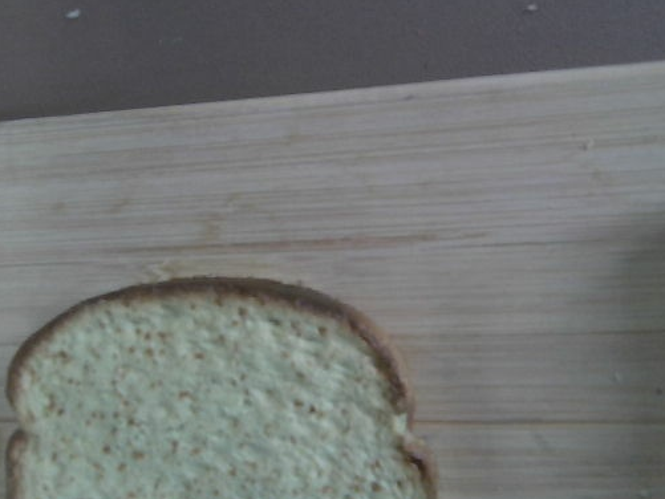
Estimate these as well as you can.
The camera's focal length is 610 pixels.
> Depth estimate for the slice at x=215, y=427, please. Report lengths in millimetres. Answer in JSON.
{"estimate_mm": 154}
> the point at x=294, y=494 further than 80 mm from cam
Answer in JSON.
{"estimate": true}
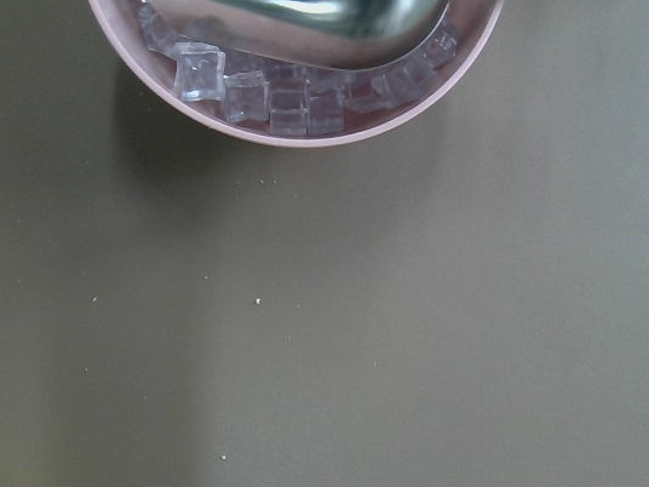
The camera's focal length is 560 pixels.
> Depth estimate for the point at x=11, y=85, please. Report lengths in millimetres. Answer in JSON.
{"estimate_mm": 342}
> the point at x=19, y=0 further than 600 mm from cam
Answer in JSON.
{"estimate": false}
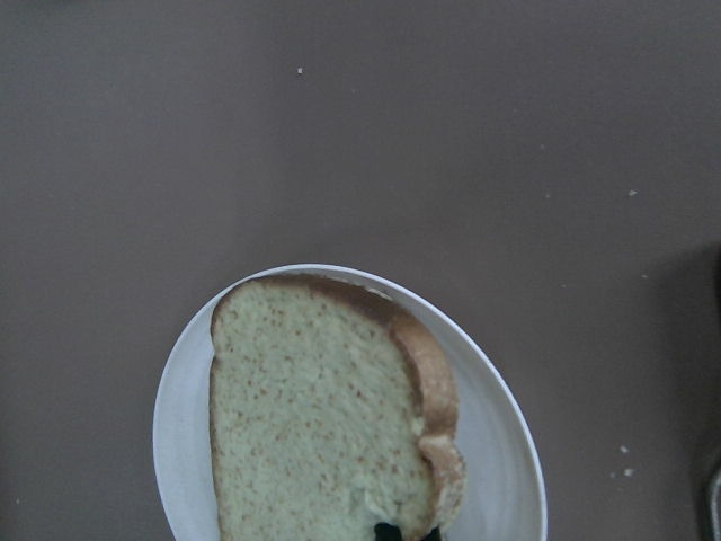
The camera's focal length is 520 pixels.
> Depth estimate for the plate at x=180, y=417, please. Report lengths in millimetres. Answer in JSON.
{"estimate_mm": 291}
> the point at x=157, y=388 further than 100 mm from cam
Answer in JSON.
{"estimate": true}
